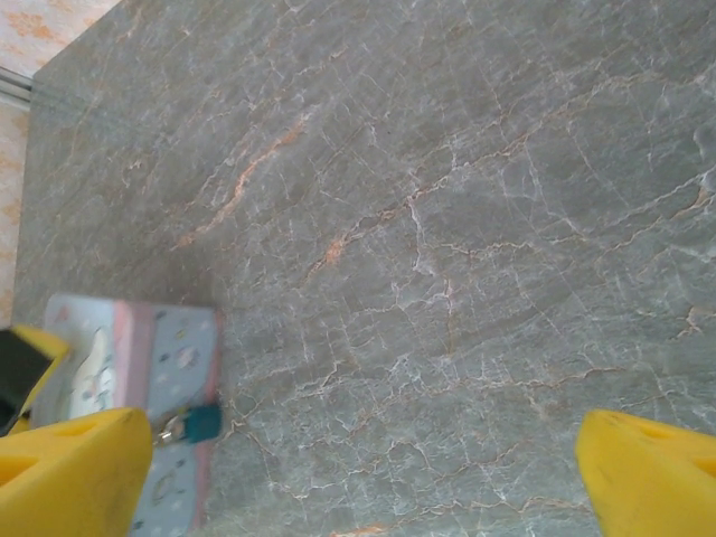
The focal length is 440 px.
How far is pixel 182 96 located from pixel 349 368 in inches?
12.14

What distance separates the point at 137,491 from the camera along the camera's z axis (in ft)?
0.293

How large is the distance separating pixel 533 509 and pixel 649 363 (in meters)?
0.087

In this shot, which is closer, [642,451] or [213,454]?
[642,451]

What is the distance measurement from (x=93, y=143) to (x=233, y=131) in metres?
0.251

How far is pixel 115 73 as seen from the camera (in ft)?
1.615

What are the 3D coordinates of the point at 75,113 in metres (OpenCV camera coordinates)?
(-0.359, -0.189, 0.542)

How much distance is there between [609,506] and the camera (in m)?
0.083

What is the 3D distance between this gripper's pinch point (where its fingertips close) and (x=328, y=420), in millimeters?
195

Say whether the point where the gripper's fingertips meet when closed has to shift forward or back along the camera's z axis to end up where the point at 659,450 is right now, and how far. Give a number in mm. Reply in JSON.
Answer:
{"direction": "back", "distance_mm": 22}

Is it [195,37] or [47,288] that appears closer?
[195,37]

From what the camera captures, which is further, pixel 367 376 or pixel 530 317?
pixel 367 376

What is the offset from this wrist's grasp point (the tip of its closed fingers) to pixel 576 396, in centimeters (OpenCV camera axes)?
(9.9, 2.6, 10.8)

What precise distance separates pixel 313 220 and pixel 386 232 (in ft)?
0.196

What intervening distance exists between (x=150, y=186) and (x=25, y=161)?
0.340 m

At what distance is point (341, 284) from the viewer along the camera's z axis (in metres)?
0.282

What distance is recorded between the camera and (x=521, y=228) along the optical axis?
223 mm

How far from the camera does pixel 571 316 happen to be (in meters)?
0.206

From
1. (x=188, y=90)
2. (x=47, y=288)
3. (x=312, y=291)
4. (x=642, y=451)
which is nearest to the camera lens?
(x=642, y=451)

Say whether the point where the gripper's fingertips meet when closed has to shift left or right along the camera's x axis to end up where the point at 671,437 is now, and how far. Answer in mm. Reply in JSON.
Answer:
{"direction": "right", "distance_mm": 54}

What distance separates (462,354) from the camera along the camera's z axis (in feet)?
0.766

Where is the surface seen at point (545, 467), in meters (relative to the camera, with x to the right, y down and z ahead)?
(0.086, 0.095, 0.205)

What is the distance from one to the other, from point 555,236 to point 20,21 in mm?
700

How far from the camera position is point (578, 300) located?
0.673ft

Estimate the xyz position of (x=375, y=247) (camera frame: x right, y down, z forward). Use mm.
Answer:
(8, -11, 272)

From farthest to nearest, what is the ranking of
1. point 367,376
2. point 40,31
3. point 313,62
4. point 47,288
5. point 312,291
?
point 40,31, point 47,288, point 313,62, point 312,291, point 367,376

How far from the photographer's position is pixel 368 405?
26.2cm
